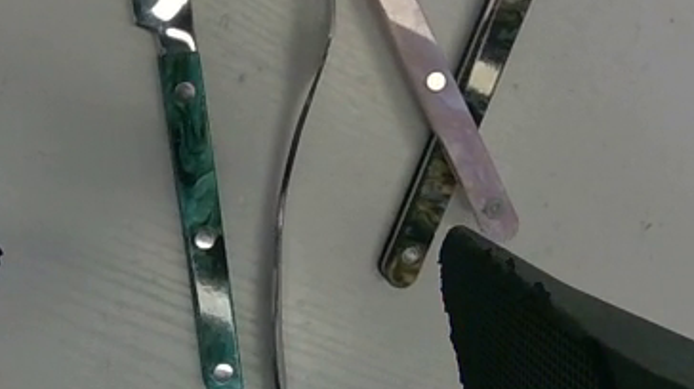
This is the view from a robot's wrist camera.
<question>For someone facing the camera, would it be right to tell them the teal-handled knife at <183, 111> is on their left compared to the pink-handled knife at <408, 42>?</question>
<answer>no</answer>
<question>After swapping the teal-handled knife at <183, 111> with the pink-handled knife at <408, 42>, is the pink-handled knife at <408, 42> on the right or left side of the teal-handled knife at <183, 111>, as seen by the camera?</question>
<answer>left</answer>
